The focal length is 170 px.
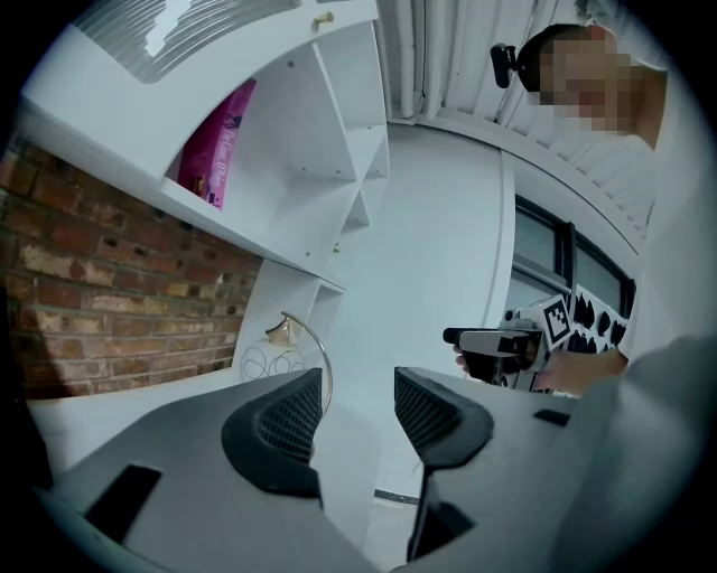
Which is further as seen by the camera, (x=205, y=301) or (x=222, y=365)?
(x=222, y=365)

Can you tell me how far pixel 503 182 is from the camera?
913 mm

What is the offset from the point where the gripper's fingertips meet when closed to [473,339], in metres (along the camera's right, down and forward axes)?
(0.139, 0.017, 0.079)

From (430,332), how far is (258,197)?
0.945 m

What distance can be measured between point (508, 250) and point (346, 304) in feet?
3.432

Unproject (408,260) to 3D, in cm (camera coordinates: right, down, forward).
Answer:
(26.9, -14.3, 91.3)

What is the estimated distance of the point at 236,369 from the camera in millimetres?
488

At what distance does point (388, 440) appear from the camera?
2.441 feet

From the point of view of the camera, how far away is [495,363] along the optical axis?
0.209m

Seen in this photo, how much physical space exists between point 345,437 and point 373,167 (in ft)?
4.863

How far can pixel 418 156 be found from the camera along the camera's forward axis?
3.409 ft

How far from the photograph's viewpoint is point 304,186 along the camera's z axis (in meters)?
0.516

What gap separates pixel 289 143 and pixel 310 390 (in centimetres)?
57.9

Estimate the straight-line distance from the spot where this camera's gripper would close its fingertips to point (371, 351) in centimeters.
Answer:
80.1

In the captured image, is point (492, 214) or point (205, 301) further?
point (492, 214)

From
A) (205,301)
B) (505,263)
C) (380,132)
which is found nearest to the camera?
(205,301)

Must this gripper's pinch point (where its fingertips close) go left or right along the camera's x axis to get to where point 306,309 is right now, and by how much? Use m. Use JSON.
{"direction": "left", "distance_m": 0.161}

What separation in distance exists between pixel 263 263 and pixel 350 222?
0.444 metres

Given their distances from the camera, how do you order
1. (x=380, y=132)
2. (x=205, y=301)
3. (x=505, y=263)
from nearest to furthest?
1. (x=205, y=301)
2. (x=380, y=132)
3. (x=505, y=263)

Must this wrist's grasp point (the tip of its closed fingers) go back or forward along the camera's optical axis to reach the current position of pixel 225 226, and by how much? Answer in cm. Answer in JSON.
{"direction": "forward", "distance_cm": 6.7}

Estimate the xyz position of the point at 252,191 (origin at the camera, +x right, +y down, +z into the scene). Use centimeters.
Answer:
(-31.1, -27.2, 40.3)

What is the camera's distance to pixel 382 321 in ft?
2.868

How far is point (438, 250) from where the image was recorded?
902 millimetres

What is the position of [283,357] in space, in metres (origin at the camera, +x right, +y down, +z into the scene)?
(-0.139, 0.132, 0.279)

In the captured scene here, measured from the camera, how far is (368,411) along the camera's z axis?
0.792 m

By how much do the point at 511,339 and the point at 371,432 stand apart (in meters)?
0.965

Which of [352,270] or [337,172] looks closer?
[337,172]
